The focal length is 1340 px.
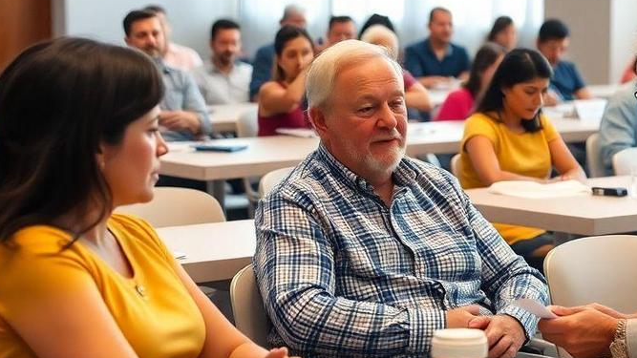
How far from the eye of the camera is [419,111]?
26.9ft

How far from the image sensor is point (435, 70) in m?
11.2

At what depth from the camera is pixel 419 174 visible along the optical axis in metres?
3.03

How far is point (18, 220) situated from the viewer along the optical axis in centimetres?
194

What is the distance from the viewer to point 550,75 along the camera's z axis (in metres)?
4.98

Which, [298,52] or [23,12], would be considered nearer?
[298,52]

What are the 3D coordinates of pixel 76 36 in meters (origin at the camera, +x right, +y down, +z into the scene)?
(-0.37, -0.22, 2.05)

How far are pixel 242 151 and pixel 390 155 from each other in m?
2.99

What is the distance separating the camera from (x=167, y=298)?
2.16 meters

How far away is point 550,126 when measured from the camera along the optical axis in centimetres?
530

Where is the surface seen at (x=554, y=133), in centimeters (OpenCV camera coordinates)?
(93, -18, 525)

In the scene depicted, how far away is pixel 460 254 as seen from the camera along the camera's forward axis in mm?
2955

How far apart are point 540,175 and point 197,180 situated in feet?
6.16

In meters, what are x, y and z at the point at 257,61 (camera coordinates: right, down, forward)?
(-0.40, -0.78, 8.91)

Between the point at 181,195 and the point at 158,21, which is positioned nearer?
the point at 181,195

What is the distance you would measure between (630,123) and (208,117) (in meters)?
2.40

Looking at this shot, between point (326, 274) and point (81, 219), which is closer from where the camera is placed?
point (81, 219)

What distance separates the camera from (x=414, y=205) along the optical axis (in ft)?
9.73

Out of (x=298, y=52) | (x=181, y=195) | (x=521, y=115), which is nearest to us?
(x=181, y=195)

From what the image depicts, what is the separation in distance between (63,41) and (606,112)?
418 centimetres

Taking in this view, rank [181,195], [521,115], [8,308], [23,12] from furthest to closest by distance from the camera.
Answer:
[23,12], [521,115], [181,195], [8,308]

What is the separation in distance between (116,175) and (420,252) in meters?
1.03

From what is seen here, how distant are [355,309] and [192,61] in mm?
7871
